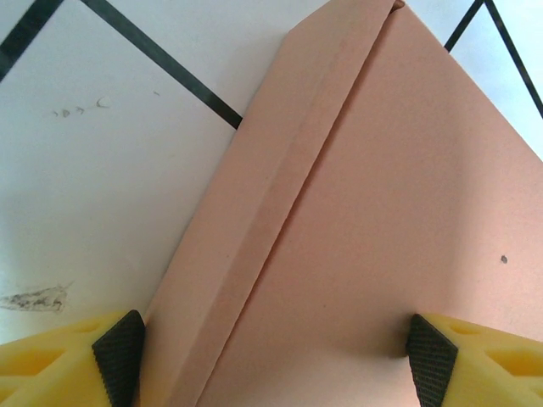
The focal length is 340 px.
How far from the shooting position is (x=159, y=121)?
90 mm

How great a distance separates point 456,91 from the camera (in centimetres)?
8.2

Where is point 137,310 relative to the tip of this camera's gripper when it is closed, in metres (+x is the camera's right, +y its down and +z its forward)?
(-0.041, -0.003, 0.005)

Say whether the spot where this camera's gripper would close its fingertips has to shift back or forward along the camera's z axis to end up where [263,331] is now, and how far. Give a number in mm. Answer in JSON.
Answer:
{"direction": "back", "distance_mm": 23}

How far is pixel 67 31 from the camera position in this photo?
7.7cm

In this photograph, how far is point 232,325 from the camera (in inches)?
2.62

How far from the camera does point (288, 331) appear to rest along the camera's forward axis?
74 millimetres

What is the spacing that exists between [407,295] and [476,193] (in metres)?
0.034

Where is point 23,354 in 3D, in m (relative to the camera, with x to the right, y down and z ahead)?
(-0.051, 0.031, 0.069)

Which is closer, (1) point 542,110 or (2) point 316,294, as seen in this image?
(2) point 316,294

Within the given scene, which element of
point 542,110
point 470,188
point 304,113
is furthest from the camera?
point 542,110

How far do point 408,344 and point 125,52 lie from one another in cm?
10.7

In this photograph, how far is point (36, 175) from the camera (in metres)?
0.081

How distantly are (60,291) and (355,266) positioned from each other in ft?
0.254

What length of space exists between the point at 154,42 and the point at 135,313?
7.1cm

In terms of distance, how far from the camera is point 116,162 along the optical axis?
0.287 ft

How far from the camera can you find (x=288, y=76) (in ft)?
0.268

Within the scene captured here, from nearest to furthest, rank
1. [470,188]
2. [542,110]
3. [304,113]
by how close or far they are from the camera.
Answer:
[304,113] → [470,188] → [542,110]

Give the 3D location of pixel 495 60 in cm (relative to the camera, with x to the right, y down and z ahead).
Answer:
(9.3, -6.0, 13.8)

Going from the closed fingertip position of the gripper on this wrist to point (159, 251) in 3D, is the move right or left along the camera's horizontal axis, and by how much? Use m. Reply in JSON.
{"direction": "left", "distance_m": 0.034}

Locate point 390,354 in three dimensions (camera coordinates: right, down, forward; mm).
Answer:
(33, 40, 90)

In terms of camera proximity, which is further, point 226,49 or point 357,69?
point 226,49

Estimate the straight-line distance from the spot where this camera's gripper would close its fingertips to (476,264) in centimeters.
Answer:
6.1

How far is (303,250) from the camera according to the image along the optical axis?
0.072 metres

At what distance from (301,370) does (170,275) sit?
4.3cm

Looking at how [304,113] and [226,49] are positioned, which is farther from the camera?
[226,49]
